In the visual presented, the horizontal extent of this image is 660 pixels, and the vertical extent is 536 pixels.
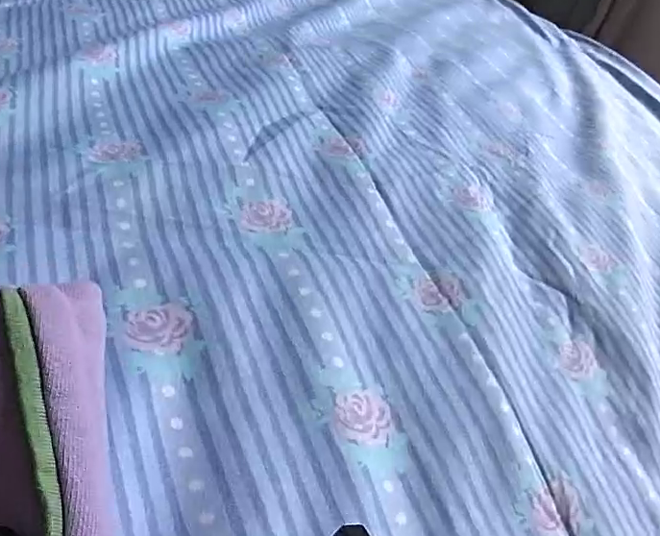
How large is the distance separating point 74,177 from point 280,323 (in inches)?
3.77

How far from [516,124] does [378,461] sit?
0.899ft

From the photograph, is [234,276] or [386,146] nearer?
[234,276]

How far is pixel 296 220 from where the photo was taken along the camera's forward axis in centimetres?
22.4

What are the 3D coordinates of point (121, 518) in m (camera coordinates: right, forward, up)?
(-0.047, 0.121, -0.057)

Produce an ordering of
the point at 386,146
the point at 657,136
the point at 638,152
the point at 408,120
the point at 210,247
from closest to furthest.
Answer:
the point at 210,247, the point at 386,146, the point at 408,120, the point at 638,152, the point at 657,136

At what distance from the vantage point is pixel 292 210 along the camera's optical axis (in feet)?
0.746

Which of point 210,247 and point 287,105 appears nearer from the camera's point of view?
point 210,247

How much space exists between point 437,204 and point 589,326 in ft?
0.274

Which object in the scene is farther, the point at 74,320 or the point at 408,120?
the point at 408,120

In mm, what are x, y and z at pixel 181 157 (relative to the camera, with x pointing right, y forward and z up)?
(-57, 230, 45)

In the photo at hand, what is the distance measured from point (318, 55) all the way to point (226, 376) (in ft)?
0.830

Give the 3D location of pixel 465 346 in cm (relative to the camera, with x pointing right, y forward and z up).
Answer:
(4.7, 20.0, -2.5)

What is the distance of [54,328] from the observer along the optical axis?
114 millimetres

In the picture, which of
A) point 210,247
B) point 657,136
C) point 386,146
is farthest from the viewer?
point 657,136

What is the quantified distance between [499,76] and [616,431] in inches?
12.36

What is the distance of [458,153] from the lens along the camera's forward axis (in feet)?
1.000

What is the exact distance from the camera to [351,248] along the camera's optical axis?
0.727 feet

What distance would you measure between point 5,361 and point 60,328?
0.014m

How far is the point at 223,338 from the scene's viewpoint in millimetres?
170

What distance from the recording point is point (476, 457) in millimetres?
168

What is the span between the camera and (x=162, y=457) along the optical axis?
0.448ft

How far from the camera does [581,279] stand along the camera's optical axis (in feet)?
0.830
